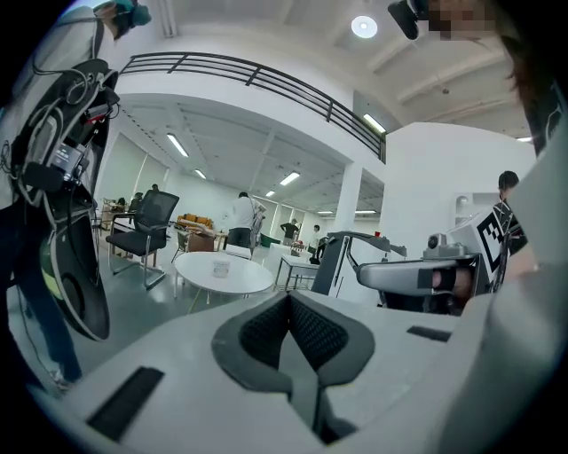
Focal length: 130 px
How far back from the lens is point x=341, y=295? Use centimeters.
122.0 cm.
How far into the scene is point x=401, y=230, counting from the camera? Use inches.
76.0 in.
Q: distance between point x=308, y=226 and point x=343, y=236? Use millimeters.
4200 mm.
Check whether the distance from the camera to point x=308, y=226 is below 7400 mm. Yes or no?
Yes.
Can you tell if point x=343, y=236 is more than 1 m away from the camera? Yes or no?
Yes.
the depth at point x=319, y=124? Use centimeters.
181.8 cm.
